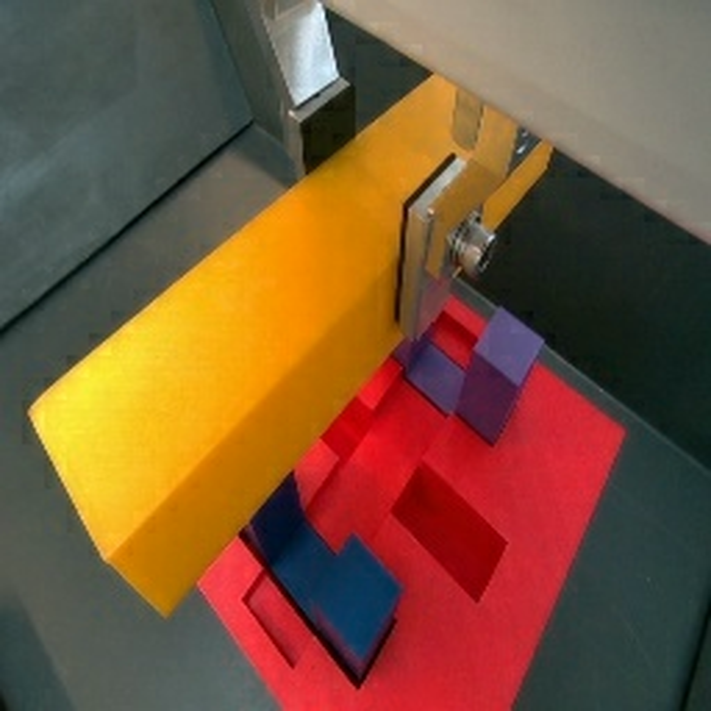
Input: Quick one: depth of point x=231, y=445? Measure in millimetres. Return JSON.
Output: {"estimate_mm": 94}
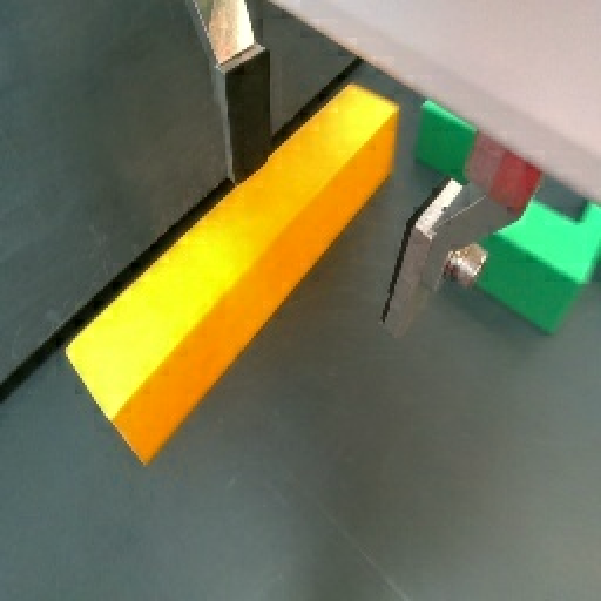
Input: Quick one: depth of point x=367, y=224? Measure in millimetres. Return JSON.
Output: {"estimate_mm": 227}
